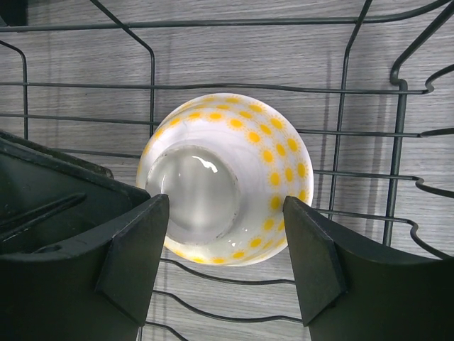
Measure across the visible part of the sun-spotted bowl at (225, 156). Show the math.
Real size: about 8.8 cm
Edge pixels: (170, 206), (303, 145)
Size in the image = sqrt((303 - 170)^2 + (206 - 145)^2) = 146 px
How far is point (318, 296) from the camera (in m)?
0.092
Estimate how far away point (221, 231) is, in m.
0.137
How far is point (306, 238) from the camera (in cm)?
10.7
